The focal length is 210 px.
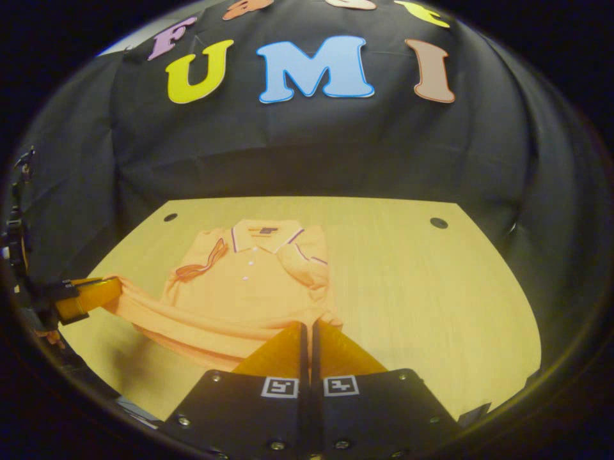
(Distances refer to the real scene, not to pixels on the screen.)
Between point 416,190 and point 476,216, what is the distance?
0.953 feet

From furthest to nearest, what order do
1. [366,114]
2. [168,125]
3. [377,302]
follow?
[168,125], [366,114], [377,302]

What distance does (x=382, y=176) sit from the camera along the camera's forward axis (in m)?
0.586

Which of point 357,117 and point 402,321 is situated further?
point 357,117

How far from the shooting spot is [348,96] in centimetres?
45.6

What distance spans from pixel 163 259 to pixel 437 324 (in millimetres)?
577

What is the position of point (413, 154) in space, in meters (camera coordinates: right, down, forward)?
(0.323, -0.262, 0.526)

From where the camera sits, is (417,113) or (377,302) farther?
(417,113)

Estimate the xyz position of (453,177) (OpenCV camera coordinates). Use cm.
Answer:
(48.3, -20.0, 53.2)

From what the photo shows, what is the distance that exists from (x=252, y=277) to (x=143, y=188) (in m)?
0.824

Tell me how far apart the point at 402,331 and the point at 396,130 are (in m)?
0.573

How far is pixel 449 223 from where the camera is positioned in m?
0.466

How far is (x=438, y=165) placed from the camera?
523mm

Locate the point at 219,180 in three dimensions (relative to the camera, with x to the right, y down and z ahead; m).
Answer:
(-0.309, -0.201, 0.664)

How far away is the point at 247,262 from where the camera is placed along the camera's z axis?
0.387 metres

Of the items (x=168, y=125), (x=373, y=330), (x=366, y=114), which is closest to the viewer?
(x=373, y=330)

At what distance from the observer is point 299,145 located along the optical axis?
1.851 feet

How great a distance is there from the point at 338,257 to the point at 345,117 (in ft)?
1.449

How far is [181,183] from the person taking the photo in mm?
684

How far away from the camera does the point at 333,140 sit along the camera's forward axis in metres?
0.544

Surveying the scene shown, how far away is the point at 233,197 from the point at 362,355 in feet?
2.313

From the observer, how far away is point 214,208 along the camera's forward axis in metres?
0.621
